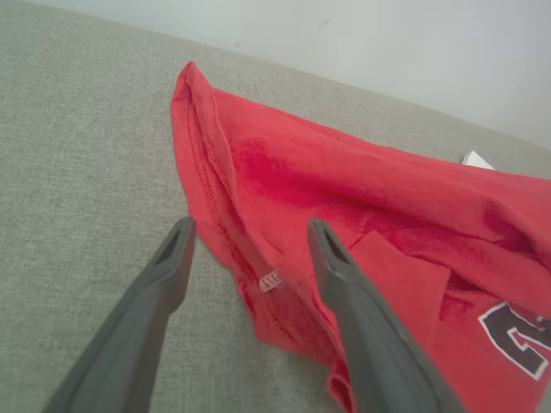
Q1. In terms of distance to the camera, which is greater: the garment at <361, 183> or the spot at <92, 262>? Answer in JSON.
A1. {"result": "garment at <361, 183>"}

Q2. Of the spot at <11, 154> and the spot at <365, 390>, is the latter farther from the camera? Answer in JSON.
A2. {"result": false}

Q3. Range to the spot at <56, 330>? Measure in centimeters. Answer in JSON.
A3. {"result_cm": 9.9}

Q4. How far would I have to move to get from the spot at <503, 126> to the garment at <361, 183> in a straight line? Measure in centimeters. Answer in JSON.
A4. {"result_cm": 69.0}

Q5. distance camera the spot at <276, 210>
Measure in centimeters. Answer in JSON.
A5. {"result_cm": 17.2}

